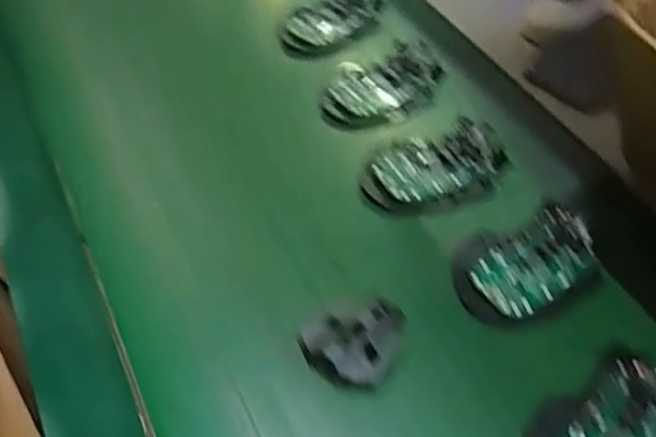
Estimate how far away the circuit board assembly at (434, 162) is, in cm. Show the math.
Edge pixels: (362, 196), (502, 145)
Actual size ≈ 11.2 cm
Size in the image = sqrt((502 - 362)^2 + (196 - 145)^2) = 149 px
Focal length ≈ 550 px
Distance = focal length * actual size / size in the image = 550 * 11.2 / 149 = 41.3 cm
